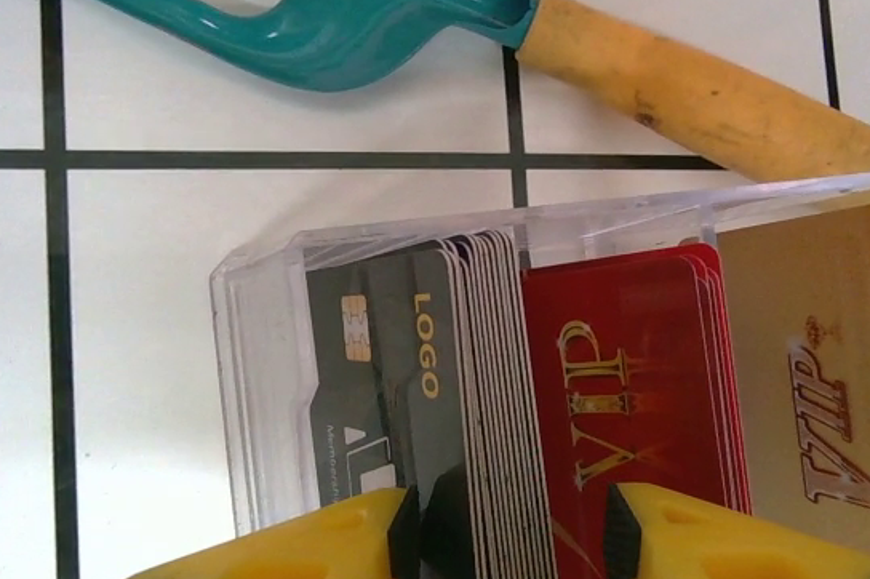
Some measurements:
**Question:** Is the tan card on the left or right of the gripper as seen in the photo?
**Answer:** Right

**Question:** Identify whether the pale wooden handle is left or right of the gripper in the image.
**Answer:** Right

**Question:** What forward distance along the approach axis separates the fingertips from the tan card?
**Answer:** 1.5 centimeters

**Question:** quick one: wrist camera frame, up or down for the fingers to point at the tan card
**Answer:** Up

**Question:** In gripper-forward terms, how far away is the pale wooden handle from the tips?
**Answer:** 8.4 centimeters

